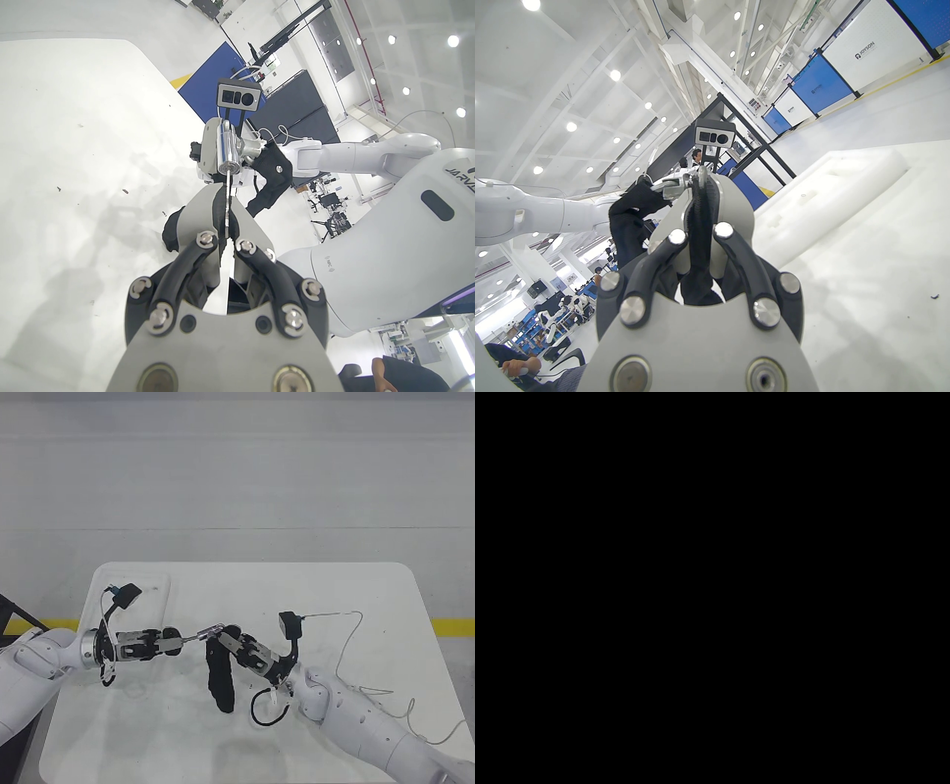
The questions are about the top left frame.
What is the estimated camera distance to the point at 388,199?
368 millimetres

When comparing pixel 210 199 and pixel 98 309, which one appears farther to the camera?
pixel 98 309

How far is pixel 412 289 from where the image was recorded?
283mm

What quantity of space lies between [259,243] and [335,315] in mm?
419

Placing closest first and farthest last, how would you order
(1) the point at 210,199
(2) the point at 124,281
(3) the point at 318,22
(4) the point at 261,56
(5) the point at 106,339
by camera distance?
(1) the point at 210,199
(5) the point at 106,339
(2) the point at 124,281
(4) the point at 261,56
(3) the point at 318,22

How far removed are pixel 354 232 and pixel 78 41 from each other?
0.778m

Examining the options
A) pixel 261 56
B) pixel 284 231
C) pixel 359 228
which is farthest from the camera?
pixel 284 231

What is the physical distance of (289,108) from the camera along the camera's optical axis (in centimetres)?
345.4

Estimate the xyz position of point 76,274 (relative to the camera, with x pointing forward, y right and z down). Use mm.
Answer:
(200, -178, 90)

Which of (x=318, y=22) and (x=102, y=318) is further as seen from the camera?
(x=318, y=22)

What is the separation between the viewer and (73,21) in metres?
1.248

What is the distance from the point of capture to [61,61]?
309 mm

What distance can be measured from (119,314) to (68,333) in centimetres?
5.5

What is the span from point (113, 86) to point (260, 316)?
535 millimetres

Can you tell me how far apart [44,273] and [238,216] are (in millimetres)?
226

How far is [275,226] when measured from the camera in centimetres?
276.7

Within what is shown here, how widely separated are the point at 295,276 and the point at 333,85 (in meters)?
7.147

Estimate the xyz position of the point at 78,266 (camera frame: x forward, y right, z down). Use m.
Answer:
(0.206, -0.180, 0.082)

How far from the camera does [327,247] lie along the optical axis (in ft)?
1.427

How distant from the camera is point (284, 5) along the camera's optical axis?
15.039 ft

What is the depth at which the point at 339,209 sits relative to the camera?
16.614ft

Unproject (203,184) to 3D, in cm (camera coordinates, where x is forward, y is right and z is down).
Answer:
(51.1, -6.8, -4.2)

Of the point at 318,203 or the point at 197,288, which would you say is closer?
the point at 197,288
